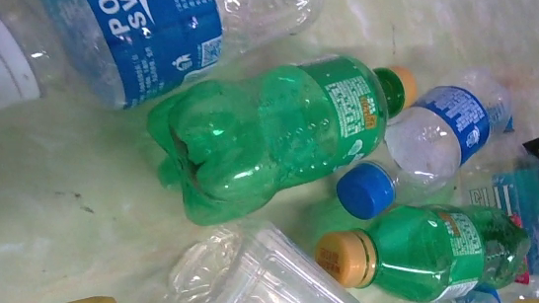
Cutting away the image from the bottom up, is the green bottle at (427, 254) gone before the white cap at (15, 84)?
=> Yes.
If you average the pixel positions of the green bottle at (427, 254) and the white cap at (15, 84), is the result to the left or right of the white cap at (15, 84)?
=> Right.
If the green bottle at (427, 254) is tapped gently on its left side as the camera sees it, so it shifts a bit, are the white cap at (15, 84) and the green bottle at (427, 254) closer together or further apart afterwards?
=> Further apart.
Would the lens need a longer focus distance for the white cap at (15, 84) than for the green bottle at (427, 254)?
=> No.
